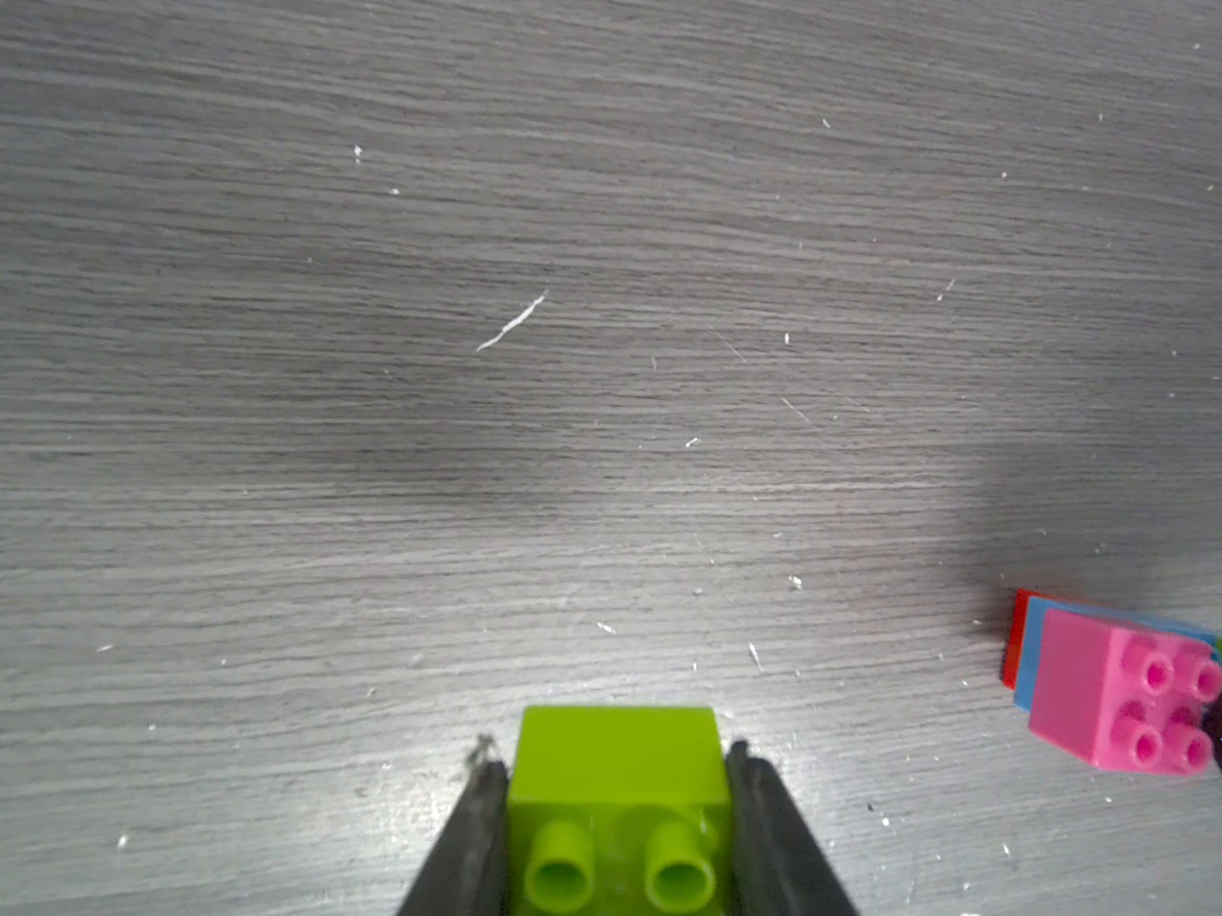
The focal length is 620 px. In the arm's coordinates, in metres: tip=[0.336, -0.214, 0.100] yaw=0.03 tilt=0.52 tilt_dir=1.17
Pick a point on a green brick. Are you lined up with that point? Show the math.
Green brick: pixel (623, 786)
Going straight down, the gripper lands at: (610, 800)
Gap right in the image ≈ -0.001 m
Gap up in the image ≈ 0.009 m
Image right, in the arm's axes = (cos(yaw), sin(yaw)) = (cos(0.03), sin(0.03)) = (1.000, 0.030)
Image up, in the arm's axes = (-sin(yaw), cos(yaw)) = (-0.030, 1.000)
Move = gap right × image right + gap up × image up = -0.001 × (1.000, 0.030) + 0.009 × (-0.030, 1.000) = (-0.001, 0.009) m
New position = tip + move = (0.336, -0.214) + (-0.001, 0.009) = (0.335, -0.205) m
Distance to move = √((-0.001)² + 0.009²) = 0.009 m
Lined up (within 0.02 m)? 0.009 < 0.02, so yes
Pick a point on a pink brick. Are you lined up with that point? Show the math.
Pink brick: pixel (1127, 686)
Going straight down, the gripper lands at: (610, 800)
Gap right in the image ≈ 0.132 m
Gap up in the image ≈ -0.003 m
Image right, in the arm's axes = (cos(yaw), sin(yaw)) = (cos(0.03), sin(0.03)) = (1.000, 0.030)
Image up, in the arm's axes = (-sin(yaw), cos(yaw)) = (-0.030, 1.000)
Move = gap right × image right + gap up × image up = 0.132 × (1.000, 0.030) + (-0.003) × (-0.030, 1.000) = (0.132, 0.001) m
New position = tip + move = (0.336, -0.214) + (0.132, 0.001) = (0.468, -0.213) m
Distance to move = √(0.132² + 0.001²) = 0.132 m
Lined up (within 0.02 m)? 0.132 ≥ 0.02, so no
